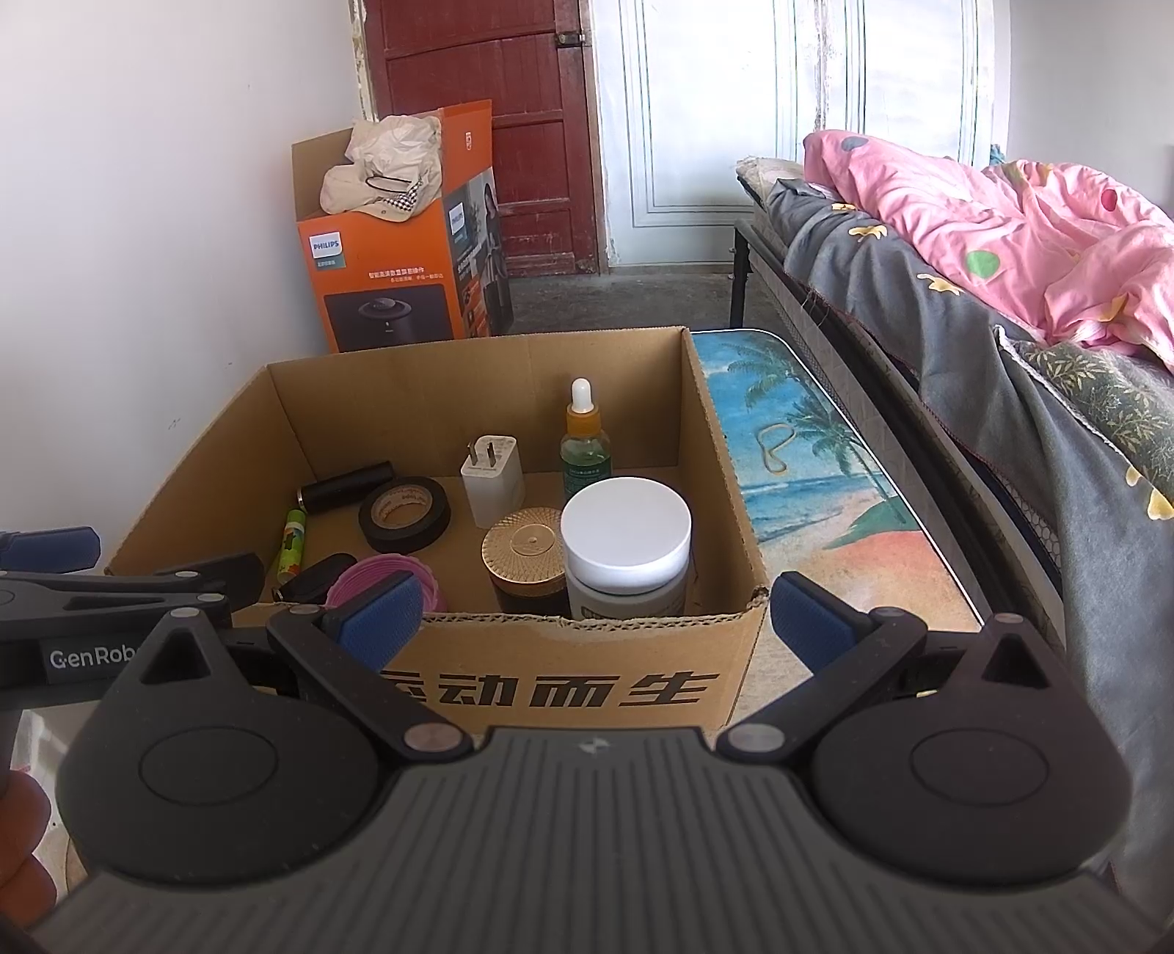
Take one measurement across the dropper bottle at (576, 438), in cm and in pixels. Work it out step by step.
Actual size ~ 2.7 cm
Edge pixels: (561, 440), (606, 435)
Size in the image = sqrt((606 - 561)**2 + (440 - 435)**2) = 45 px
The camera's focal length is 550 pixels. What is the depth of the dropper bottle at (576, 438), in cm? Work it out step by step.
Depth = focal length * actual size / size in the image = 550 * 2.7 / 45 = 33.0 cm
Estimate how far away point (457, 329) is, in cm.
132.4
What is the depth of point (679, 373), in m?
0.36
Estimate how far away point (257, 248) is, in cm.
112.0
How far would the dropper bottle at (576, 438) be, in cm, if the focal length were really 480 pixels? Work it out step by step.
Depth = focal length * actual size / size in the image = 480 * 2.7 / 45 = 28.8 cm
